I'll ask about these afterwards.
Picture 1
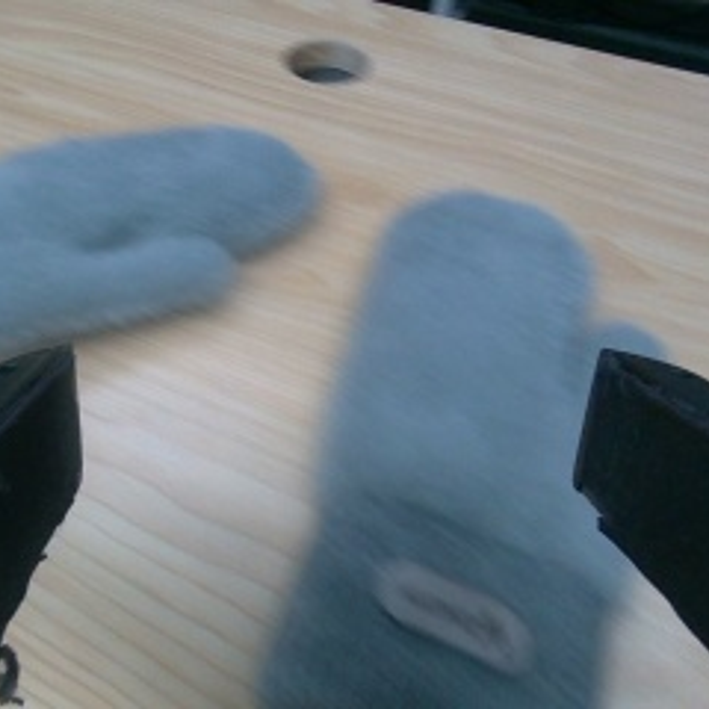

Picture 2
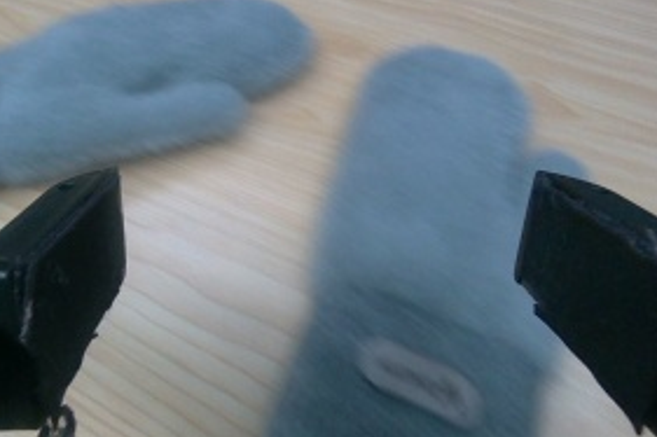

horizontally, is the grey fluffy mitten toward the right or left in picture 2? left
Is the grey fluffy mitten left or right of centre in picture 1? left
